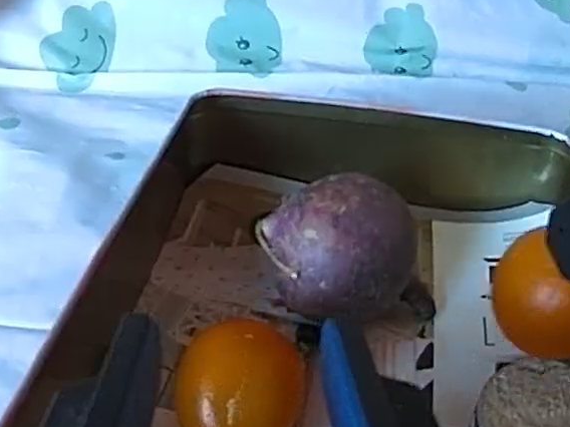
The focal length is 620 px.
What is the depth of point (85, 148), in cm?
28.1
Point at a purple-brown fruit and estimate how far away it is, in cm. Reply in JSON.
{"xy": [341, 241], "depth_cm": 17.1}
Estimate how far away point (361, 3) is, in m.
0.350
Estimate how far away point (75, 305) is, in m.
0.144
